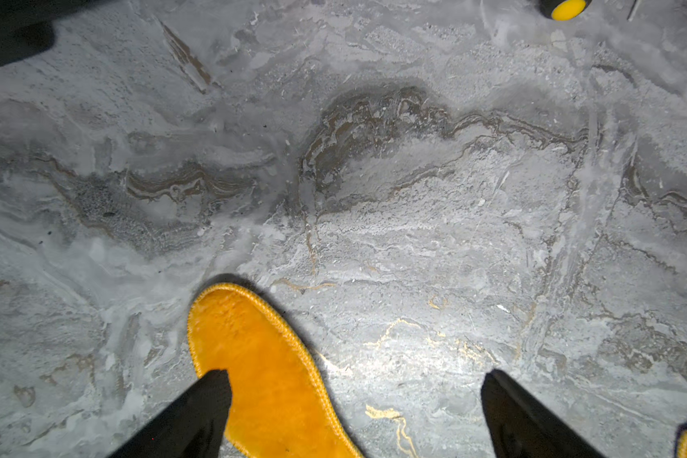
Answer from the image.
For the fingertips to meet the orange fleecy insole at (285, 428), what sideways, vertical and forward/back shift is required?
5.2 centimetres to the left / 12.0 centimetres down / 5.5 centimetres forward
